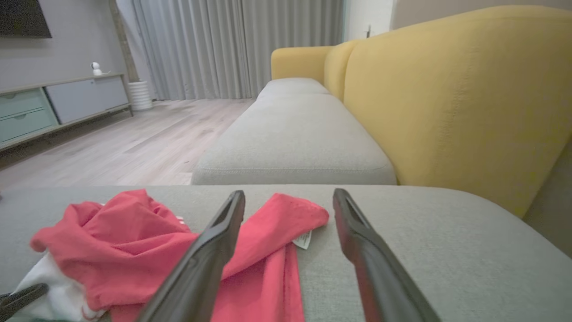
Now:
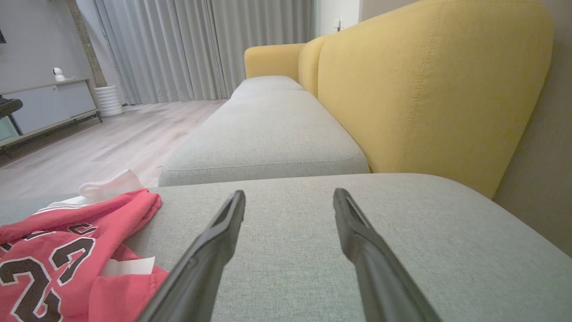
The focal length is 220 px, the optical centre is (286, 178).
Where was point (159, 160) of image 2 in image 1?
[186, 156]
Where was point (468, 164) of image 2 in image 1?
[501, 182]
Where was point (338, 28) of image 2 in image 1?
[367, 33]
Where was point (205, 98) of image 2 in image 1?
[230, 97]
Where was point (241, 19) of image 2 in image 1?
[270, 21]
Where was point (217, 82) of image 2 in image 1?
[242, 81]
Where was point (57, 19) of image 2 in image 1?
[97, 16]
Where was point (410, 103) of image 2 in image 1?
[444, 118]
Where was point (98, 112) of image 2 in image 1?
[130, 106]
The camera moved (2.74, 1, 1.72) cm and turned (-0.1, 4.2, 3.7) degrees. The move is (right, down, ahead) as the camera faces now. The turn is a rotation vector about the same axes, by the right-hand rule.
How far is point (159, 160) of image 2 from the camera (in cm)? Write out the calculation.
Match in image 1: (186, 156)
Lens distortion: small
Without the rotation = (186, 156) rotated by (0.1, -4.2, -3.7) degrees = (165, 162)
Parallax in x = 165 − 159 = 6 px, too small to triangulate
Estimated depth ≈ 142.5 cm
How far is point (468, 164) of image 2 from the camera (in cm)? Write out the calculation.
Match in image 1: (501, 182)
Lens distortion: too large to triangulate
Estimated depth ≈ 49.8 cm
